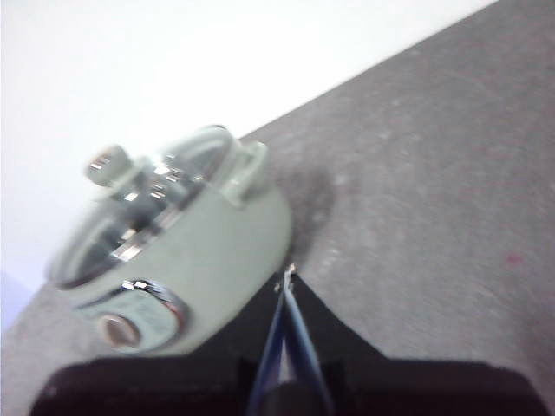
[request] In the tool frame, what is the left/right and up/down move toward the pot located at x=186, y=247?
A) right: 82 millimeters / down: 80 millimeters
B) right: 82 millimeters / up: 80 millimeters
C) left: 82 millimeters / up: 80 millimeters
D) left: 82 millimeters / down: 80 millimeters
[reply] D)
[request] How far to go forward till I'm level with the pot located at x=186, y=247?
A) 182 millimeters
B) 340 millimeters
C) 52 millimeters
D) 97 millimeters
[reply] A)
